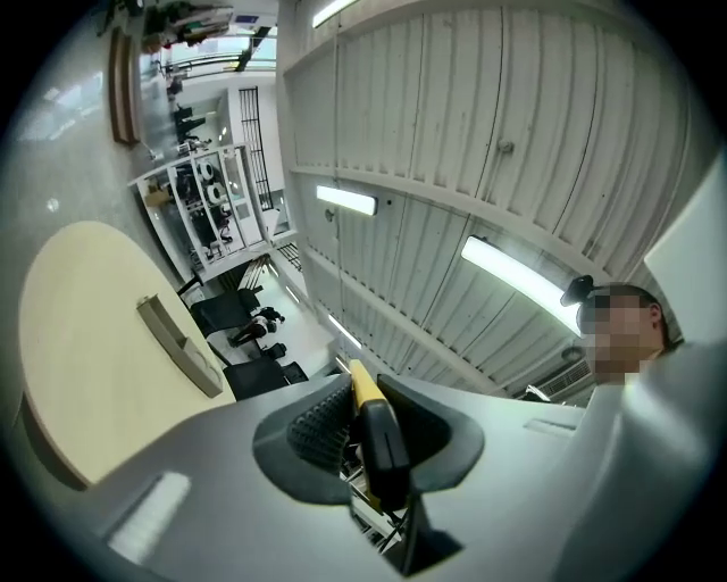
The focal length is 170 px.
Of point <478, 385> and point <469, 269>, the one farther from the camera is point <478, 385>.
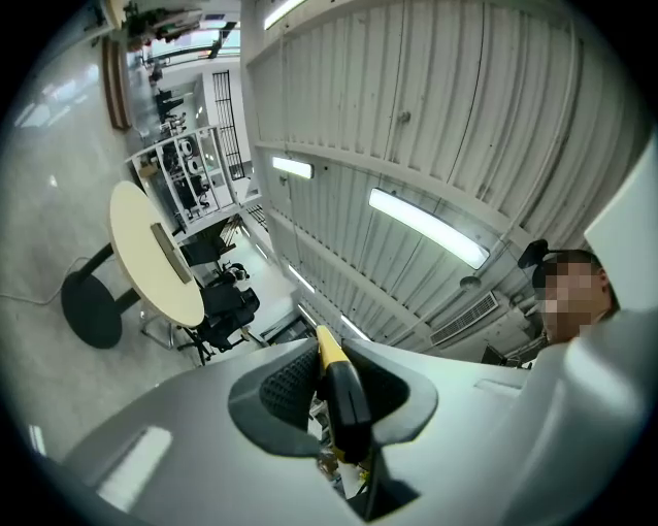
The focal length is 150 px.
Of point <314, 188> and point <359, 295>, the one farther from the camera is point <359, 295>.
